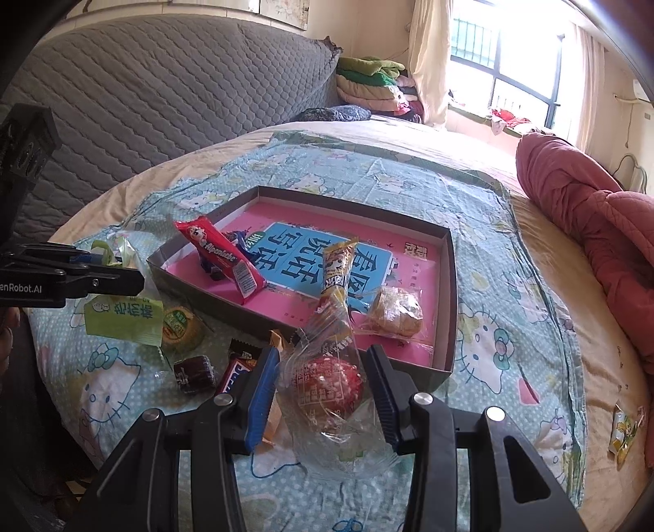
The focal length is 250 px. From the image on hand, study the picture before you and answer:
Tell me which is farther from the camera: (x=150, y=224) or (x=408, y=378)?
(x=150, y=224)

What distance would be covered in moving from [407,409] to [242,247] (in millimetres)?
227

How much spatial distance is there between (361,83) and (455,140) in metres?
0.85

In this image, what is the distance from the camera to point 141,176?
45.8cm

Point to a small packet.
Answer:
(623, 429)

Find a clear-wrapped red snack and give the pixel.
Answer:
[331, 385]

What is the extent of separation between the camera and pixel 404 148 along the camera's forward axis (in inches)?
28.17

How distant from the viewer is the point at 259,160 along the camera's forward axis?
1.787 ft

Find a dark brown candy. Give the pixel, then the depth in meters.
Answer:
(194, 373), 0.156 meters

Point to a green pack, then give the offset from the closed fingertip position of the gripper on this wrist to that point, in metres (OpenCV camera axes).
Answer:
[122, 319], offset (-0.158, -0.011, 0.019)

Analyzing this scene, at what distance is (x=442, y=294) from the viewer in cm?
23.8

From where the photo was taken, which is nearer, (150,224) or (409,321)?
(409,321)

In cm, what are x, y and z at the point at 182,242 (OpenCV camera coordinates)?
(-16.9, -5.3, 26.3)

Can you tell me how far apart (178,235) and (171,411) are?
198 mm

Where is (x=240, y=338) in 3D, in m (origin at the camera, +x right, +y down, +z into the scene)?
(-0.070, 0.044, 0.200)

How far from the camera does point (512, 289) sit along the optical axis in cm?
27.0

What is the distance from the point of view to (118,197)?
0.39 meters

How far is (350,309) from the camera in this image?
0.23 meters

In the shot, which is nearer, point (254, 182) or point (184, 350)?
point (184, 350)

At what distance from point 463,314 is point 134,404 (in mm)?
316

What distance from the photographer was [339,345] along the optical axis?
11.2 cm
